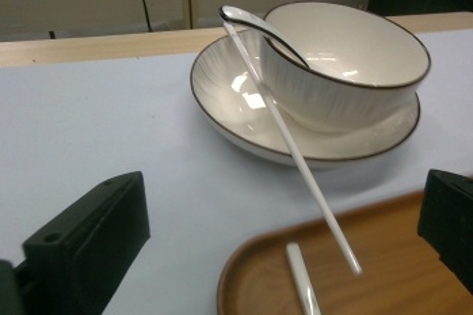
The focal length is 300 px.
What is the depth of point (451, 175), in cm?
8.3
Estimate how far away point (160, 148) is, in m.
0.213
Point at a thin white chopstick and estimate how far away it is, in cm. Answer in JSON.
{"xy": [306, 293], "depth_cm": 14.6}
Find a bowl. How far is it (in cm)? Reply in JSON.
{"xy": [367, 57], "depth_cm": 23.6}
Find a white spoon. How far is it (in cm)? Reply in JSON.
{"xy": [235, 15], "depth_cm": 16.7}
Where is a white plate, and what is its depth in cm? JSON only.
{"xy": [224, 90], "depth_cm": 25.6}
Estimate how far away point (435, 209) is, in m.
0.083
